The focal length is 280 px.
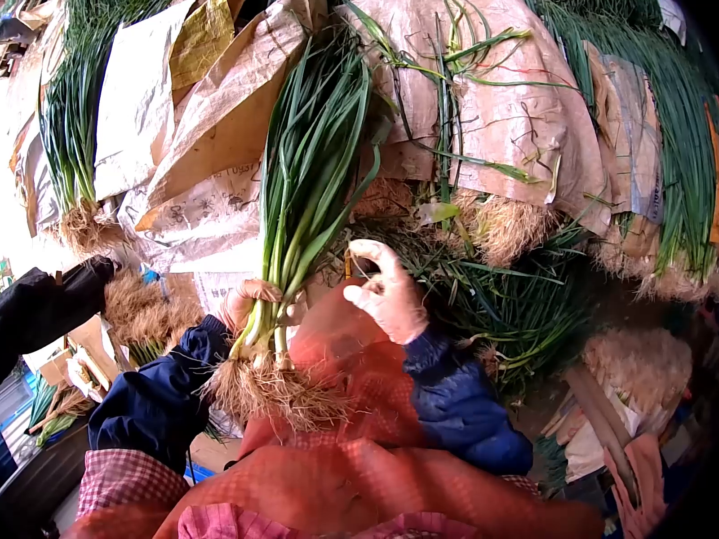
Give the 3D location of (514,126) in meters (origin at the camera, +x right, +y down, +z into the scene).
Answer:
(0.279, -0.243, 0.379)

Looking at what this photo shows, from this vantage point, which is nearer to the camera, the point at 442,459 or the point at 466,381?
the point at 442,459

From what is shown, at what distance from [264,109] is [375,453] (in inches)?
19.63

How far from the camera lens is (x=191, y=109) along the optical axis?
0.31 metres

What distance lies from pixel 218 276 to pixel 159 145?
0.92 metres

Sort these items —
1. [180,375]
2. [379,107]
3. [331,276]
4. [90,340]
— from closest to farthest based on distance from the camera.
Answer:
[180,375] < [379,107] < [331,276] < [90,340]

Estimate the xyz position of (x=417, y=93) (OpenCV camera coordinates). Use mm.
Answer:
(125, -354, 470)

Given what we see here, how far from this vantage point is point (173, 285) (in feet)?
4.11

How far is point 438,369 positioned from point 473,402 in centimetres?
6.5

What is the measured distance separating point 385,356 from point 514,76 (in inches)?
22.27

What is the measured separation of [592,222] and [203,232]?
844mm

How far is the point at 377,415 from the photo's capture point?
1.192 ft

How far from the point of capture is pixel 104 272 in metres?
1.08

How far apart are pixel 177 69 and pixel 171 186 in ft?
0.97

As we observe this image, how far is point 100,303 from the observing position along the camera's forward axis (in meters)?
1.02

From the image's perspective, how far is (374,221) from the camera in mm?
725

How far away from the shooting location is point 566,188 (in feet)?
1.34

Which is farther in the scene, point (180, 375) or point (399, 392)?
point (399, 392)

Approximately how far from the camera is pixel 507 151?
40.2cm

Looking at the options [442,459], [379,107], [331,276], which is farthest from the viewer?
[331,276]

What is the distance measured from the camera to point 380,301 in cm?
32.4

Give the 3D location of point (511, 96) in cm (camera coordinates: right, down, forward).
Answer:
(27.9, -29.8, 36.2)

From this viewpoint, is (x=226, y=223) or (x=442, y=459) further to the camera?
(x=226, y=223)
